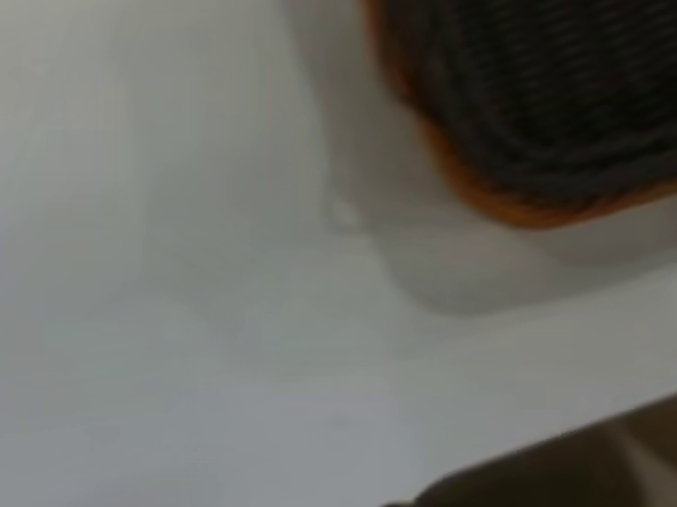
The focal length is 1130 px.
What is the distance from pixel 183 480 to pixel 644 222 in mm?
233

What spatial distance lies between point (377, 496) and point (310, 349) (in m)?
0.069

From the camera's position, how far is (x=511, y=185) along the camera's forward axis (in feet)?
1.286

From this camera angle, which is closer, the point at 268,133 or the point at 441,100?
the point at 441,100

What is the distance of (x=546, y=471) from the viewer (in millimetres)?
1223

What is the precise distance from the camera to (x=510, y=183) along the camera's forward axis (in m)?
0.392

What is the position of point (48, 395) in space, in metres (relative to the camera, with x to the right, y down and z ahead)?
(-0.122, 0.060, 0.469)

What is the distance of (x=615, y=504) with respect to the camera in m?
1.218

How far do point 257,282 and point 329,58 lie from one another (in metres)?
0.118

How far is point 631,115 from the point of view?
0.464m

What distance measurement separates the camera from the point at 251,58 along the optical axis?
1.751ft

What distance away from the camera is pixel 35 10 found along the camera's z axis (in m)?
0.534

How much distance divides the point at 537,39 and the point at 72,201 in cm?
21.2

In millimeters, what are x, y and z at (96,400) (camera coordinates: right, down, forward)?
(-102, 62, 469)

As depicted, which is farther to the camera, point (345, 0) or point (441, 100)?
point (345, 0)

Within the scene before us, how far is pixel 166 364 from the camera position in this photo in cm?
47.7

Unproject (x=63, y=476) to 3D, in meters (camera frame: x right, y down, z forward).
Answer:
(-0.113, 0.092, 0.457)

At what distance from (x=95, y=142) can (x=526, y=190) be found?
214mm

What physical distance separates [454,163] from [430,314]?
0.093 m

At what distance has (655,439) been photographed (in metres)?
1.250
